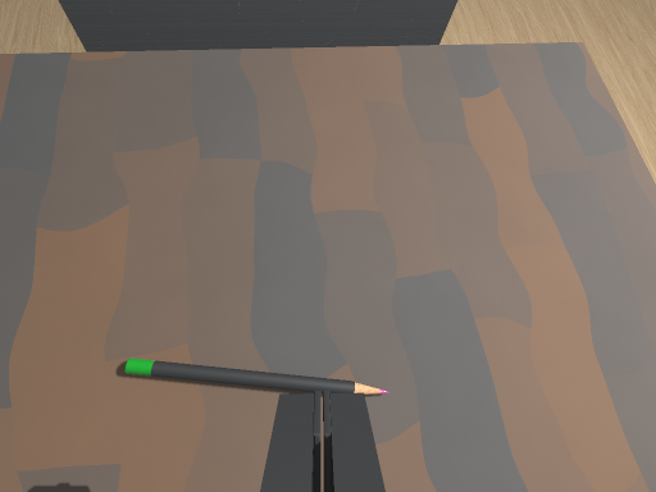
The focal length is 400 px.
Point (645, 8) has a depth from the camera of sixty-eight inches.
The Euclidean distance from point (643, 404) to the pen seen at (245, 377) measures nine inches.
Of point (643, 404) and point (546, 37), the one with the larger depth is point (546, 37).
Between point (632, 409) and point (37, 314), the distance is fourteen inches.
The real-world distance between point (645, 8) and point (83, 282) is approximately ninety-three inches.
